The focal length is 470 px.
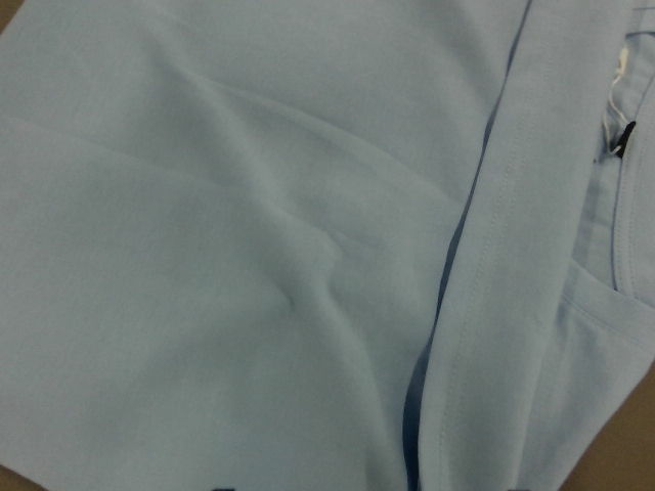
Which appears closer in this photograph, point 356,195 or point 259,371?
point 259,371

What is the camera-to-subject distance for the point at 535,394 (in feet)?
0.658

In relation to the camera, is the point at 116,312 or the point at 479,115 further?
the point at 479,115

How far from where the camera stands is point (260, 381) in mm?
198

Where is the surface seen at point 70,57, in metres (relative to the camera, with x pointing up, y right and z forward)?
(0.094, -0.130, 0.237)

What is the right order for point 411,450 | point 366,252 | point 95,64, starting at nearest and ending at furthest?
point 411,450, point 366,252, point 95,64

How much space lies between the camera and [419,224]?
0.723ft

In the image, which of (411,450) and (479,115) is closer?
(411,450)

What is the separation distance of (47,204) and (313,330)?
134 millimetres

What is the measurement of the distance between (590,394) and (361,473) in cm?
10.3

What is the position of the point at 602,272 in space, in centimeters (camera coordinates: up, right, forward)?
(-1.3, 12.5, 21.7)

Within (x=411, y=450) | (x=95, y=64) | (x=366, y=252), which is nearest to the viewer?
(x=411, y=450)

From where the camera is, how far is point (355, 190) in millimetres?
224

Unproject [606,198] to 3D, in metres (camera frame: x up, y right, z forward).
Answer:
(0.022, 0.134, 0.228)

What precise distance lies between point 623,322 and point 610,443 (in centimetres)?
5.2

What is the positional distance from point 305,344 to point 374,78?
5.42 inches

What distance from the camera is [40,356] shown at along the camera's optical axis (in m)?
0.196

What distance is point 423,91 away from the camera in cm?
24.1

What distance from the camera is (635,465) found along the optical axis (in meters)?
0.195

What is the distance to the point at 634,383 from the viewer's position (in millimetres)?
203

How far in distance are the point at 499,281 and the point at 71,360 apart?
18.7 cm

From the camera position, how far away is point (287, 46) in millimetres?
245

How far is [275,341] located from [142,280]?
6.4 centimetres
